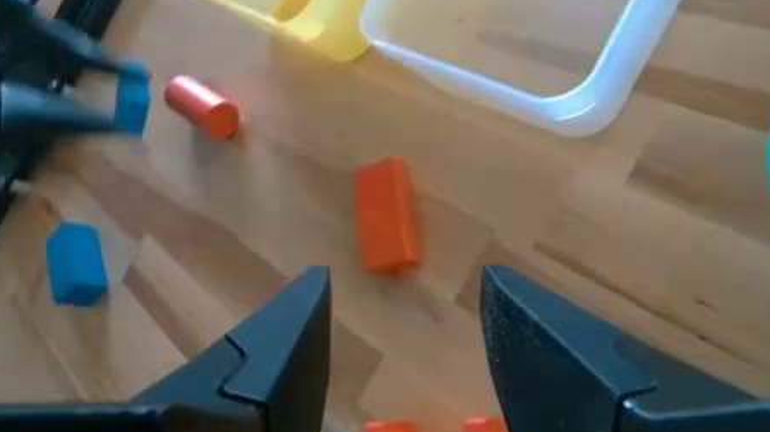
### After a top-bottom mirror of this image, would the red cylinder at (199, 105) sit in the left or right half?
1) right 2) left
2)

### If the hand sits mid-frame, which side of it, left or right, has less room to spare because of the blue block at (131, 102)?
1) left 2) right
1)

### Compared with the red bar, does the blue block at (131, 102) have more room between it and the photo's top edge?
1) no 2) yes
1)

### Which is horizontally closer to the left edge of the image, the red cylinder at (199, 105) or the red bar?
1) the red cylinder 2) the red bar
1)

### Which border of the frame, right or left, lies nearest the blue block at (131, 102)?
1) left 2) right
1)

